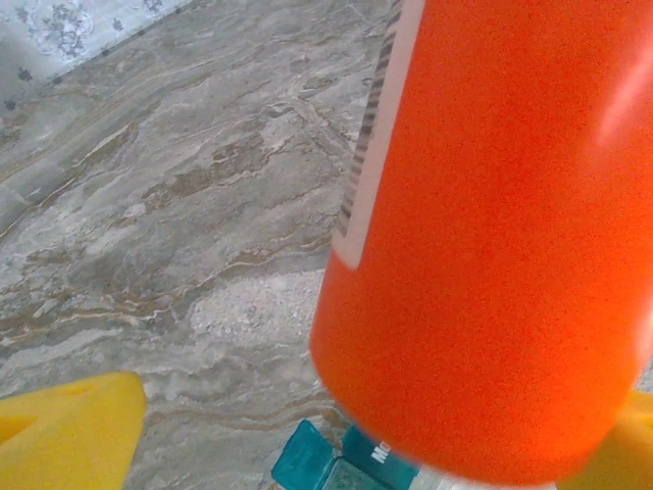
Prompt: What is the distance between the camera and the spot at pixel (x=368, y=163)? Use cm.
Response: It's about 6.0 centimeters away.

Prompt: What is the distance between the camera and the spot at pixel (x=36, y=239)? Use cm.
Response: It's about 30.1 centimeters away.

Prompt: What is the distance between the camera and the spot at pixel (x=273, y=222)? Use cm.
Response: It's about 31.8 centimeters away.

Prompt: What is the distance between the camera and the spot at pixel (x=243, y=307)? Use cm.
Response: It's about 27.6 centimeters away.

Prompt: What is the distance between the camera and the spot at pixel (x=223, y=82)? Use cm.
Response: It's about 41.9 centimeters away.

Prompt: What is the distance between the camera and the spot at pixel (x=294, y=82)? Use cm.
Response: It's about 42.2 centimeters away.

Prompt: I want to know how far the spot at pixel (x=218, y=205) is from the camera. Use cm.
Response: Depth: 32.6 centimeters.

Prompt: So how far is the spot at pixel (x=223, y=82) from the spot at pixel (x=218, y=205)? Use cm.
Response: About 16.9 centimeters apart.

